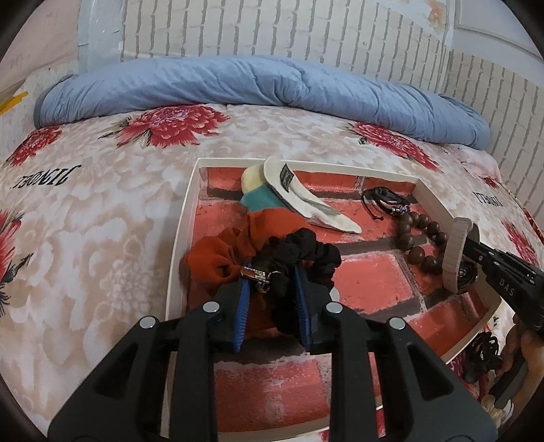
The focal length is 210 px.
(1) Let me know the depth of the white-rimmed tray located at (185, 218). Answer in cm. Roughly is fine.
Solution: 16
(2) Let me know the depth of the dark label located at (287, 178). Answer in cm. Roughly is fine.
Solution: 20
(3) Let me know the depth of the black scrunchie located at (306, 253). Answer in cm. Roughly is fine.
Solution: 12
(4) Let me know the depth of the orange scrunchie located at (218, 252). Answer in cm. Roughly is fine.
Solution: 13
